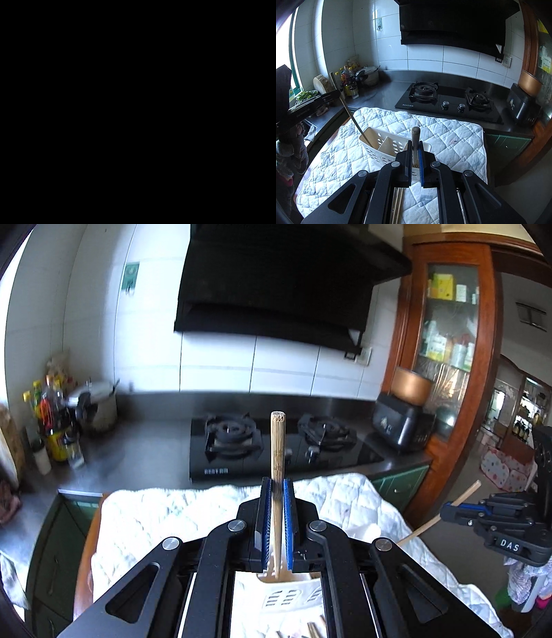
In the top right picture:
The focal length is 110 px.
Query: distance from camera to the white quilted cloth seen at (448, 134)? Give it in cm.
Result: Looks like 45.6 cm.
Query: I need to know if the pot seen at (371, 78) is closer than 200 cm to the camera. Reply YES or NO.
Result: YES
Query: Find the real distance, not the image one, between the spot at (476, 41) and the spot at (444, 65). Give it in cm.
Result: Straight line: 37.7 cm.
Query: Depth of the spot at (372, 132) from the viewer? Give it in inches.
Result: 12.3 in or so.
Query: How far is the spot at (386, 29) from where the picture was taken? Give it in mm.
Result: About 736 mm.
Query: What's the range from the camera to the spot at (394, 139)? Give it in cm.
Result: Estimated at 29.4 cm.
